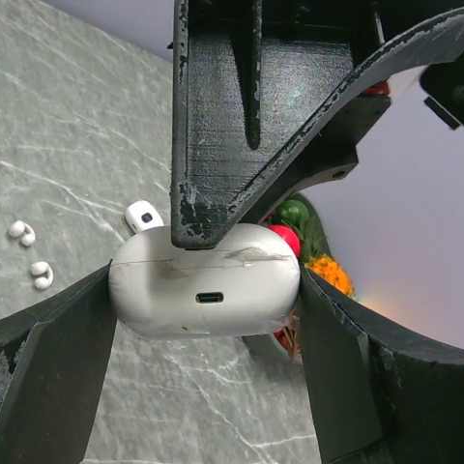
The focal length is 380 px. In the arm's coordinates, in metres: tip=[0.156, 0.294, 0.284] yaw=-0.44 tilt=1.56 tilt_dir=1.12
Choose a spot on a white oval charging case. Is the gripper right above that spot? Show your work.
White oval charging case: at (234, 289)
Where the gripper would land: (205, 276)
Gap right in the image ≈ -0.004 m
Gap up in the image ≈ -0.016 m
Image right, in the arm's axes = (cos(yaw), sin(yaw)) = (cos(-0.44), sin(-0.44)) = (0.905, -0.426)
Image up, in the arm's axes = (-sin(yaw), cos(yaw)) = (0.426, 0.905)
Move = gap right × image right + gap up × image up = -0.004 × (0.905, -0.426) + (-0.016) × (0.426, 0.905) = (-0.010, -0.013) m
Target = tip + move = (0.156, 0.294) + (-0.010, -0.013) = (0.146, 0.281) m
Length of the move = √((-0.010)² + (-0.013)²) = 0.016 m
Lined up (within 0.02 m)? 0.016 < 0.02, so yes
